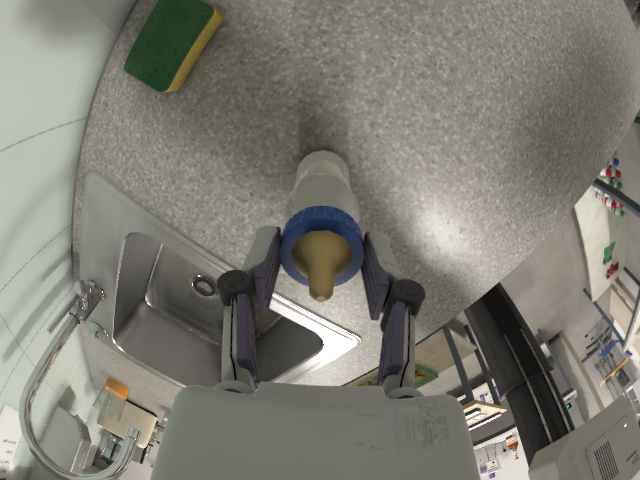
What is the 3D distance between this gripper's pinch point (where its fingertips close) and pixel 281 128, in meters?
0.161

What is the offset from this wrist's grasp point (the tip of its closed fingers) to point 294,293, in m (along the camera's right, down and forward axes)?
(-0.036, 0.063, 0.215)

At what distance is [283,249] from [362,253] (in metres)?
0.043

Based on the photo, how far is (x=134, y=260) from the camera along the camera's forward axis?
15.59 inches

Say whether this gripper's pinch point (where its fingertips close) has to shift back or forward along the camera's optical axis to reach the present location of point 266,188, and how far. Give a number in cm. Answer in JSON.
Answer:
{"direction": "forward", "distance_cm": 13.4}

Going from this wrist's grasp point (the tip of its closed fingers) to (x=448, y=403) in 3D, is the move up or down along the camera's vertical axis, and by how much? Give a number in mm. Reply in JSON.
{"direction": "down", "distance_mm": 27}

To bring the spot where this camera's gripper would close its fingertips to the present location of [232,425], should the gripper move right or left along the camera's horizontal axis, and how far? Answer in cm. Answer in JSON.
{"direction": "left", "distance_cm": 1.9}

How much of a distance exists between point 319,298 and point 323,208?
5.0 cm

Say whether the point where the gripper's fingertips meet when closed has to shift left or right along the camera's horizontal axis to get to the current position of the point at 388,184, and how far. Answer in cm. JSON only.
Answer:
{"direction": "right", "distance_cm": 7.2}

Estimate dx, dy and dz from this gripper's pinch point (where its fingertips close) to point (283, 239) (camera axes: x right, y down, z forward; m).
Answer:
(-0.020, -0.011, -0.002)

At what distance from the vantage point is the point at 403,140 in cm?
23.8

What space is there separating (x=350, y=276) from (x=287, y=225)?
4.6 cm

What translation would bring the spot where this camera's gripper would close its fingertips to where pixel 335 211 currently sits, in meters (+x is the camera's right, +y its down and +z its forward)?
(0.007, -0.026, 0.001)

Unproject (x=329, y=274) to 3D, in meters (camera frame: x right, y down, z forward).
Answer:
(0.004, 0.016, 0.119)

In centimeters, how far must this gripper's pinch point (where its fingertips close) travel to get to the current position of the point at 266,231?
3.3

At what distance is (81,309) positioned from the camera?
0.312m

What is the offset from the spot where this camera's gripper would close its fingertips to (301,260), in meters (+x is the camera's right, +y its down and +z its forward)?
(-0.010, -0.001, -0.005)

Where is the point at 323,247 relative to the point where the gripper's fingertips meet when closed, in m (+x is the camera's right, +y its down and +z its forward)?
(0.001, -0.007, -0.009)

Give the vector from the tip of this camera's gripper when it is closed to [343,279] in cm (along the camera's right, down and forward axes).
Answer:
(1.3, 1.2, 1.2)

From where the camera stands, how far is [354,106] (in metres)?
0.222
